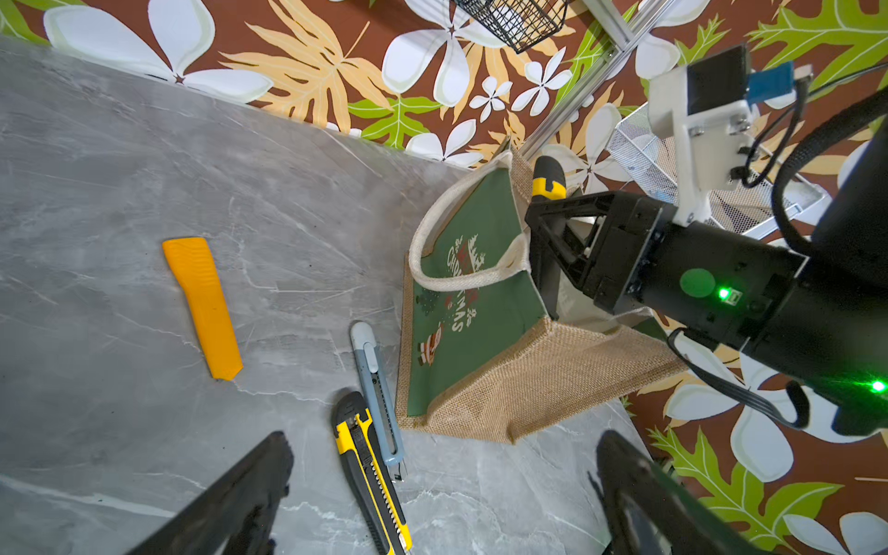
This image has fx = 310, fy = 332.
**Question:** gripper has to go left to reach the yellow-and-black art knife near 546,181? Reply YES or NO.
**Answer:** NO

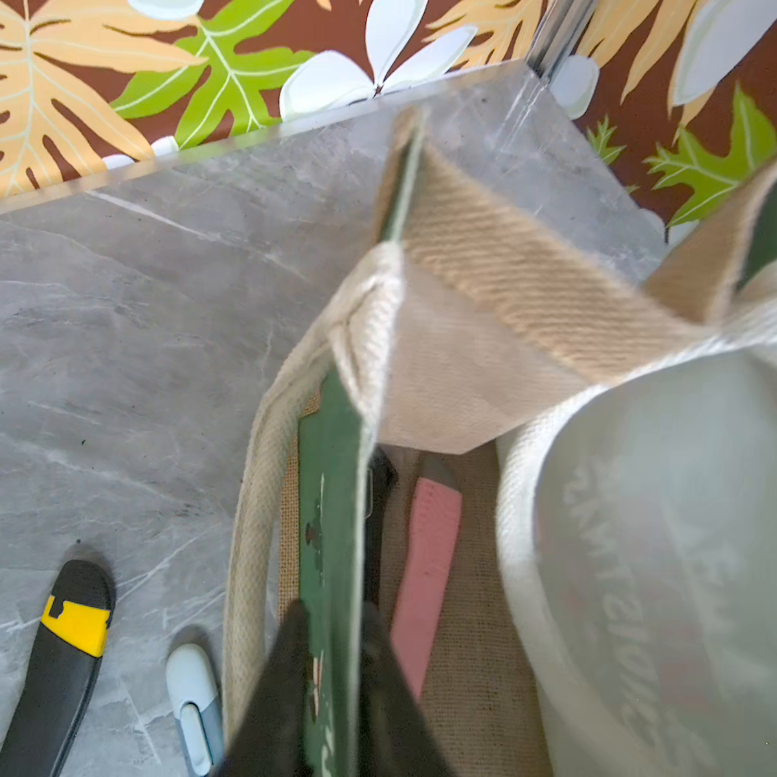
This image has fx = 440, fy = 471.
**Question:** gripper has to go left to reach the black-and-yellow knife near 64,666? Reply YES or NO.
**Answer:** YES

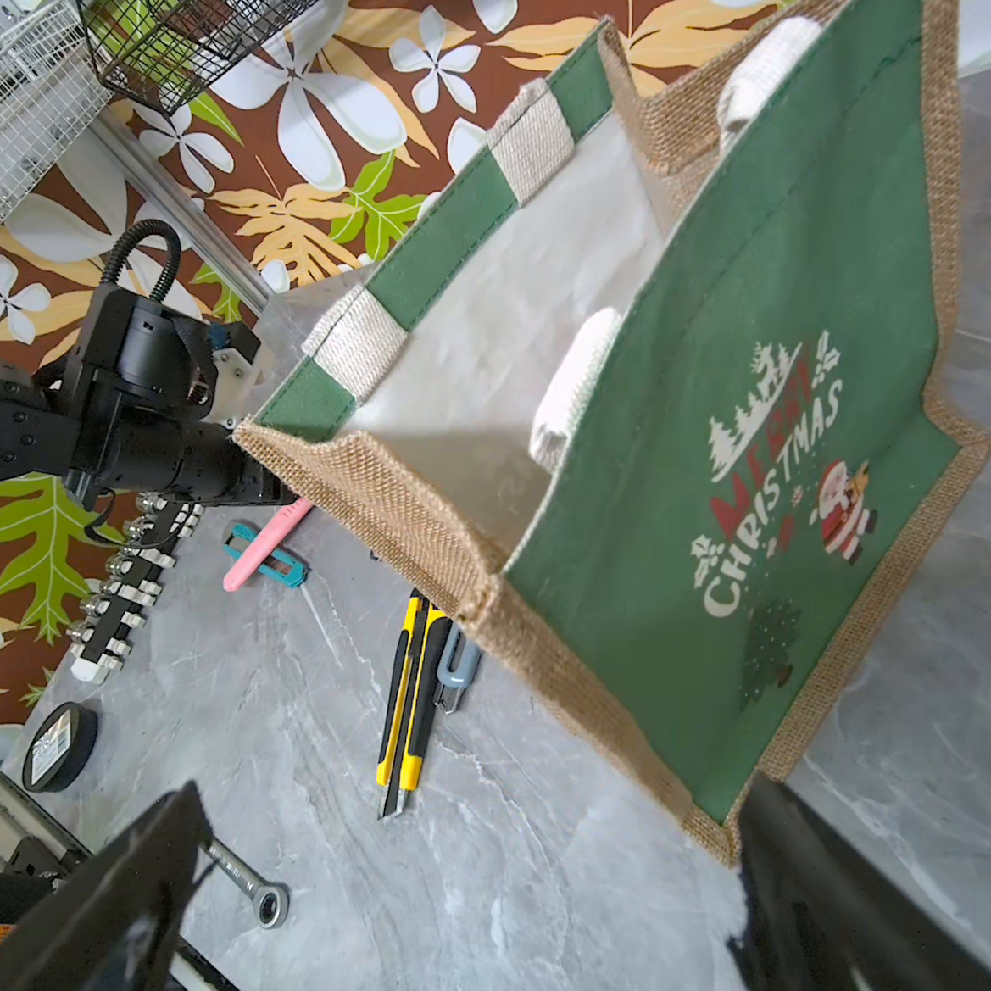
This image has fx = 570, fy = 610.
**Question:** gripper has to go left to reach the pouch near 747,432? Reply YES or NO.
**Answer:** NO

